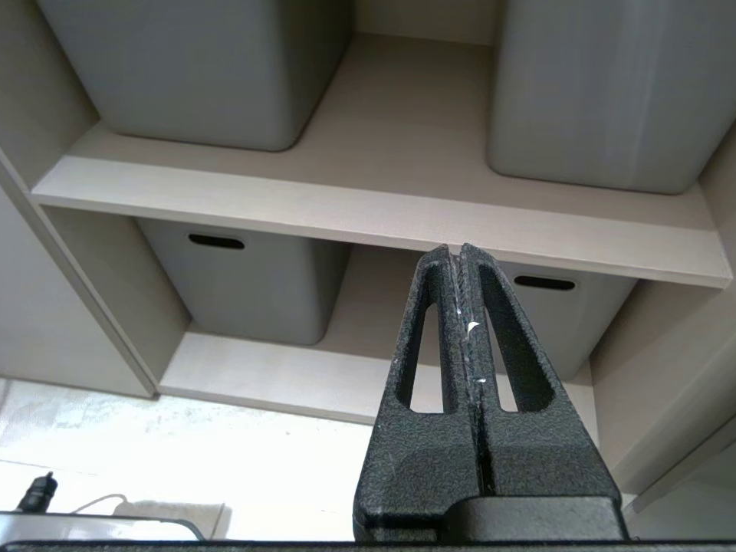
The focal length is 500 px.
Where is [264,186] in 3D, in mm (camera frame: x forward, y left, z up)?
(544, 111, 97)

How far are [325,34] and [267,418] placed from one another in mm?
598

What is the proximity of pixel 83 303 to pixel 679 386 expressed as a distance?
0.736 m

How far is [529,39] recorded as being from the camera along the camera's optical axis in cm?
41.6

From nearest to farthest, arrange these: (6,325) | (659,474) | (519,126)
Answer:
(519,126)
(659,474)
(6,325)

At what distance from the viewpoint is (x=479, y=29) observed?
2.433 feet

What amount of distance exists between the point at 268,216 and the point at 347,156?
4.87 inches

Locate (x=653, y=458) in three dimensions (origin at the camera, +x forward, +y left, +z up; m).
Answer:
(0.639, -0.392, -0.251)

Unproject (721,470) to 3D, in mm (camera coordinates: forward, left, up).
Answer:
(466, -361, -199)

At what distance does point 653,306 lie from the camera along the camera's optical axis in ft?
1.983

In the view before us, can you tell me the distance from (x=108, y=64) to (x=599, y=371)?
783 mm

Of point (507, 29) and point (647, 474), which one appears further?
point (647, 474)

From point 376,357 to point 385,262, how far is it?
0.221 m

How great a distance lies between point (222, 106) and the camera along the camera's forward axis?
1.757ft

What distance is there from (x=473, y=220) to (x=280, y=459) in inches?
20.53

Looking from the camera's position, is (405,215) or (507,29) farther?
(405,215)

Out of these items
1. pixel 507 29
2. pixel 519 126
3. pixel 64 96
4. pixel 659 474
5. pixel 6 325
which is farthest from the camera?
pixel 6 325

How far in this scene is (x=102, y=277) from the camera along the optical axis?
66.0 centimetres

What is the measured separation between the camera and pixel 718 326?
0.468m

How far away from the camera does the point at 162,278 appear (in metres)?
0.795

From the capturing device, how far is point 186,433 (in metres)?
0.834

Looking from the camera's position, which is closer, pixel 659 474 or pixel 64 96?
pixel 64 96

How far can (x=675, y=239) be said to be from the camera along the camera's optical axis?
18.78 inches
